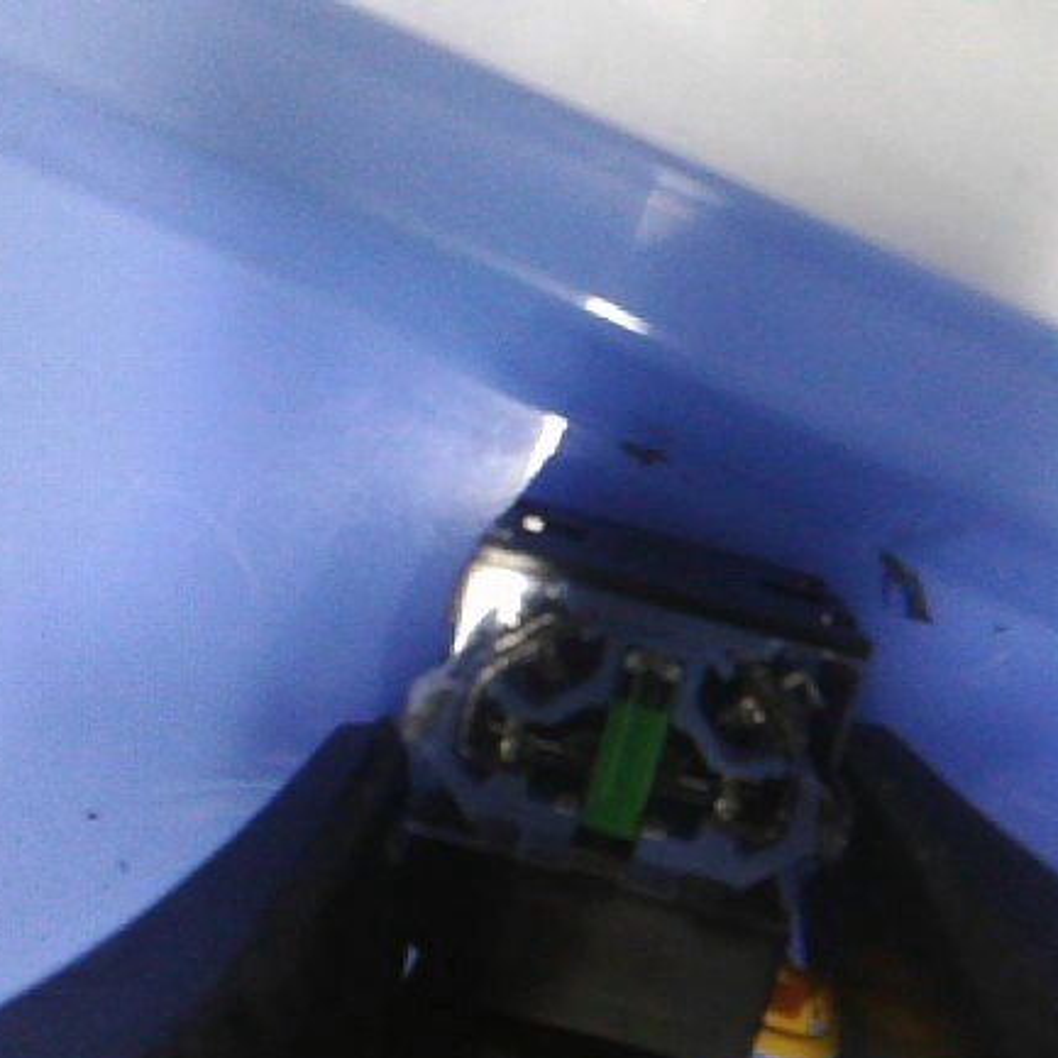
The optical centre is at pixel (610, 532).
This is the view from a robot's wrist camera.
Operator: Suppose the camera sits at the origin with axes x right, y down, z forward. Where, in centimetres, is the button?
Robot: [0.2, 1.7, 10.2]
